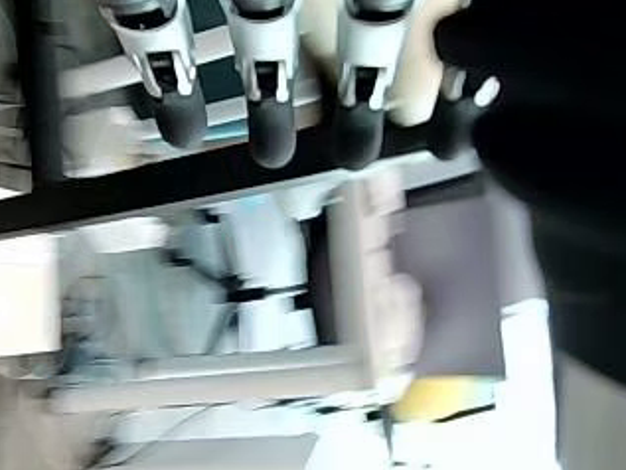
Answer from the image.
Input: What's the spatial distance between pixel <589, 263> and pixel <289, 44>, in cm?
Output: 10.6 cm
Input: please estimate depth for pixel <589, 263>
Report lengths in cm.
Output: 5.6 cm
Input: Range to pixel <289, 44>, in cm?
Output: 14.6 cm
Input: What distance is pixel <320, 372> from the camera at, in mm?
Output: 1019 mm
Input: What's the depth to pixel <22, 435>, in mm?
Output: 1017 mm
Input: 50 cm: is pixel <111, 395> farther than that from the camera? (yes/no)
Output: yes
